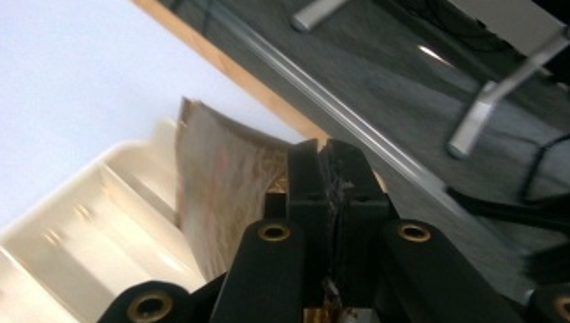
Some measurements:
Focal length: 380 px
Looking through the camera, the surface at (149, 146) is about 286 mm away.
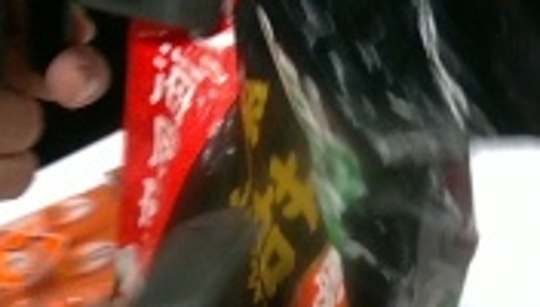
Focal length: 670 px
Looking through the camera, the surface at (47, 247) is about 464 mm away.
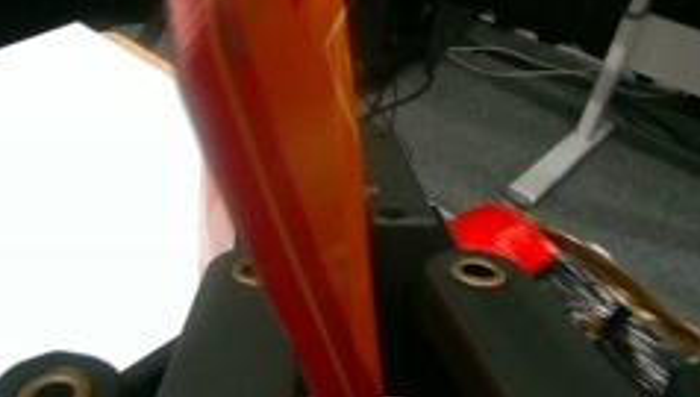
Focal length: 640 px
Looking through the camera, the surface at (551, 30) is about 2273 mm away.
